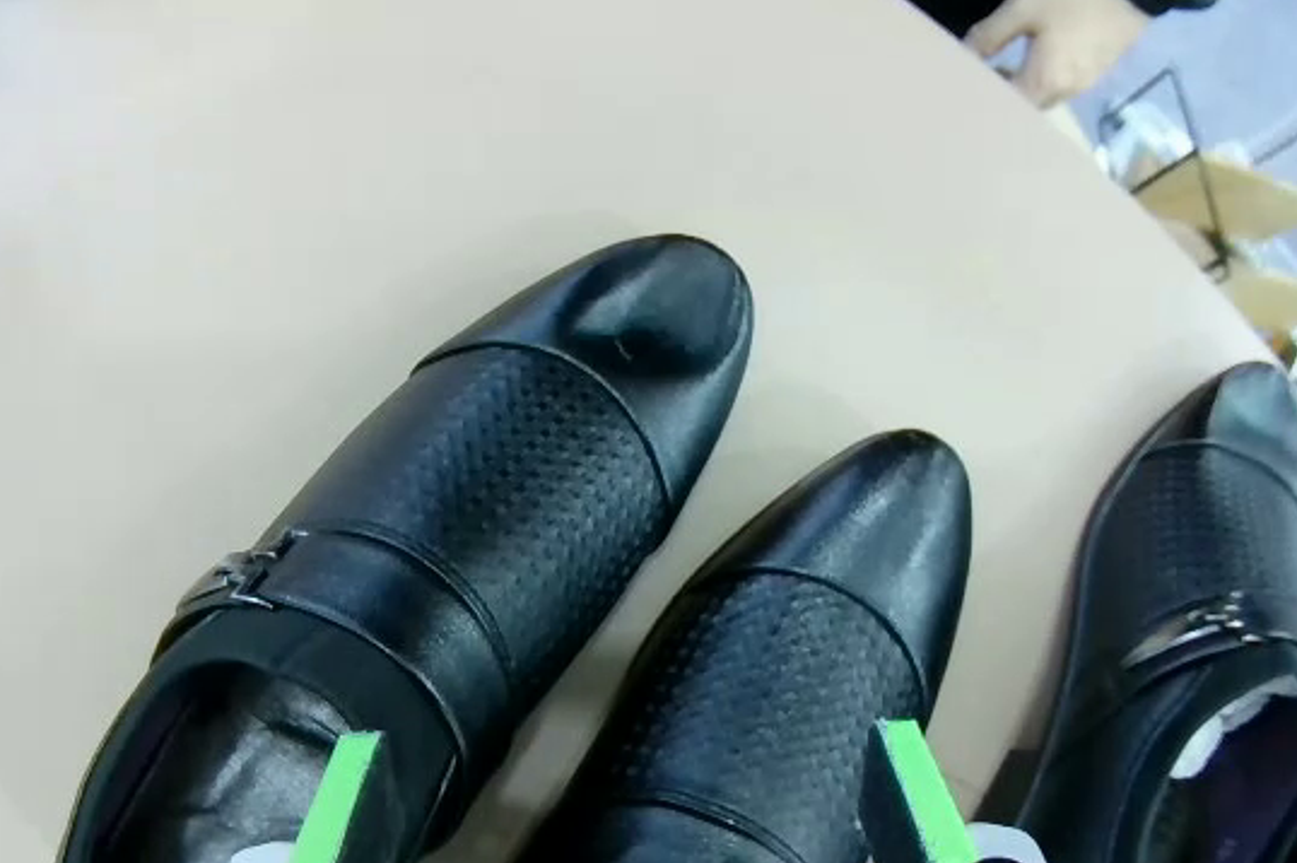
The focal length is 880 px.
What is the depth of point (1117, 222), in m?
0.32
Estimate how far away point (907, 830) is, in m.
0.11
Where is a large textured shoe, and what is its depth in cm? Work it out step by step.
Position in the image: (464, 541)
Endpoints: (271, 527), (526, 709)
Size in the image = √((526 - 271)² + (709 - 527)²) = 313 px
Physical size ≈ 7.4 cm
Distance = focal length × physical size / size in the image = 880 × 7.4 / 313 = 20.8 cm
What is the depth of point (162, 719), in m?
0.16
